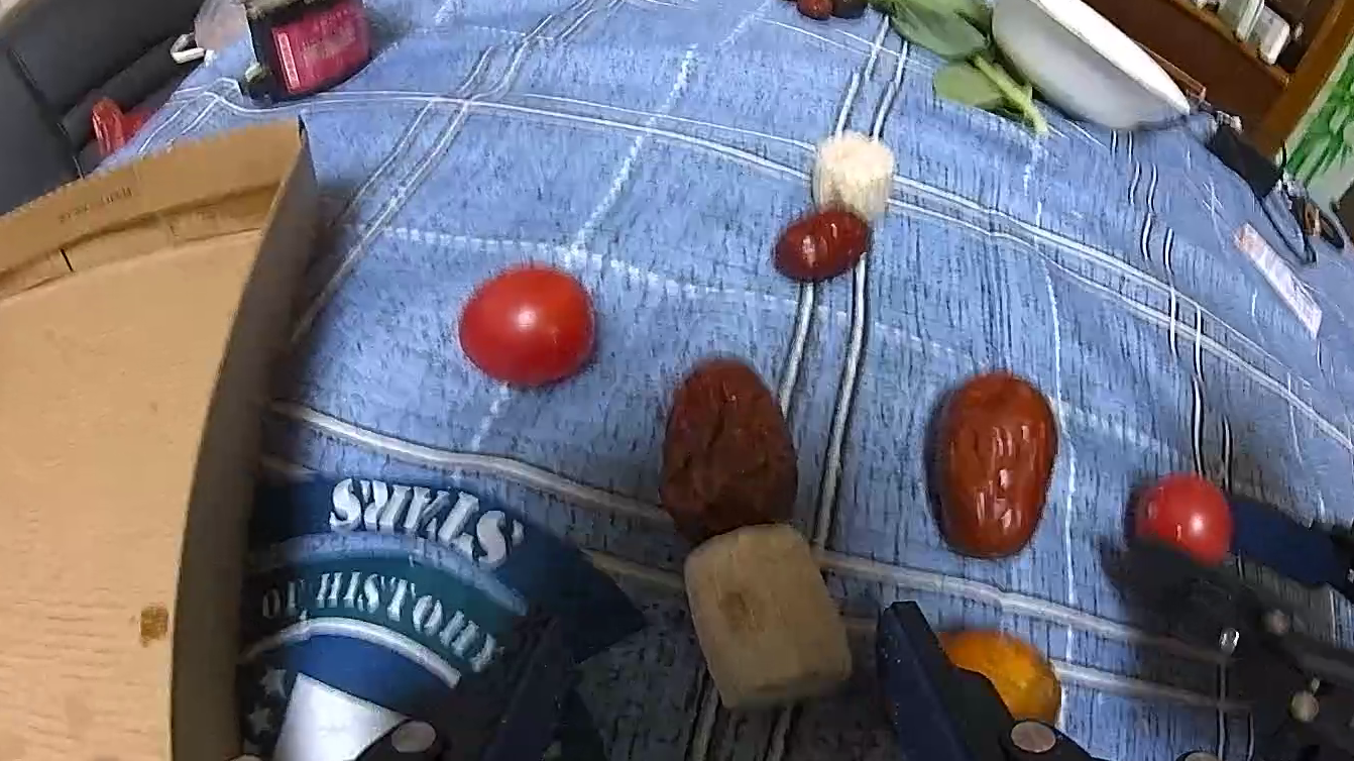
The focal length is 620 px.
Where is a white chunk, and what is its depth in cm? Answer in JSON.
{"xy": [768, 623], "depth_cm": 10.5}
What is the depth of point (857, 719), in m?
0.12
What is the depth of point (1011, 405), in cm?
13.8
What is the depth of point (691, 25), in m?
0.26
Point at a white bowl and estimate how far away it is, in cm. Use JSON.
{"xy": [1083, 63], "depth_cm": 24.6}
